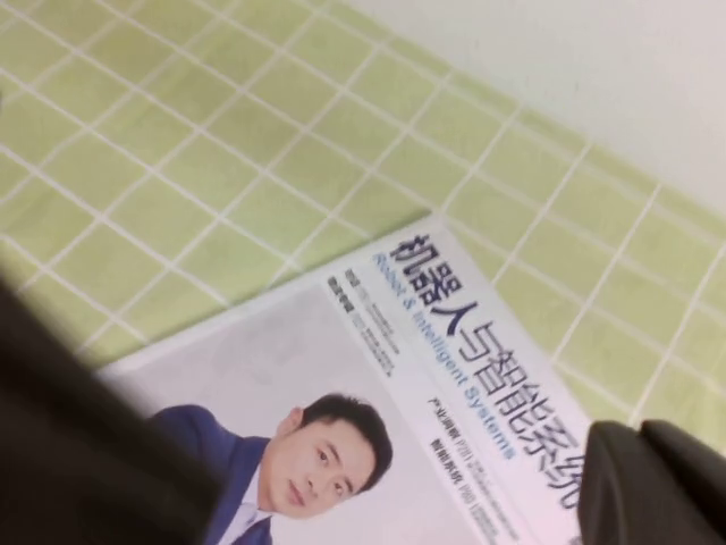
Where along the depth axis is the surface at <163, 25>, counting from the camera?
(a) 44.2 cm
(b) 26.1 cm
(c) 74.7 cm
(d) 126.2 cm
a
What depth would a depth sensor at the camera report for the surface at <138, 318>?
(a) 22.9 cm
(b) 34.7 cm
b
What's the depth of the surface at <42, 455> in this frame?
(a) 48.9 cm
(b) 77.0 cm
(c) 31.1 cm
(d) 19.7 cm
c
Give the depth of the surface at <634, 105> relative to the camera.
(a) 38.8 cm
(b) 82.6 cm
a
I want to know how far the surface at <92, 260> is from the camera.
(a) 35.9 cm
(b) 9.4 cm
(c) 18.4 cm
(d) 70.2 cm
a
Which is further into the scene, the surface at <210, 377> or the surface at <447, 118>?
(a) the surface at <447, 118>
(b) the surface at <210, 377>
a
